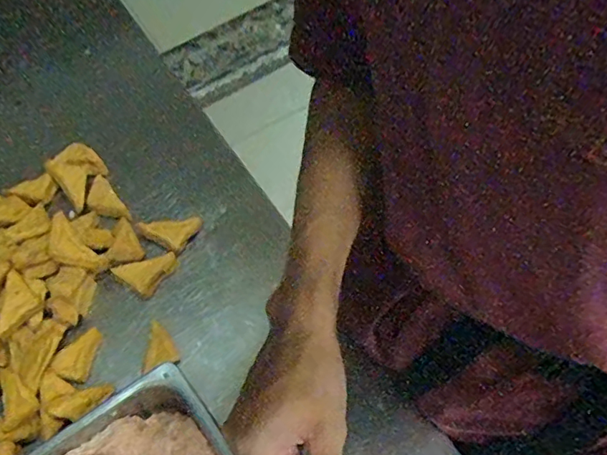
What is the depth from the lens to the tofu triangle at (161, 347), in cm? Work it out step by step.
Edges: (153, 321), (153, 369)
Physical size across the view ≈ 6.0 cm
Apparent size = 369 - 321 = 48 px
Focal length ≈ 520 px
Depth = focal length × physical size / apparent size = 520 × 6.0 / 48 = 65.0 cm
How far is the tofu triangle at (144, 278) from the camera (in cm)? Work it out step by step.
Edges: (111, 273), (177, 256)
Physical size across the view ≈ 8.8 cm
Apparent size = √((177 - 111)² + (273 - 256)²) = 68 px
Depth = focal length × physical size / apparent size = 520 × 8.8 / 68 = 67.3 cm
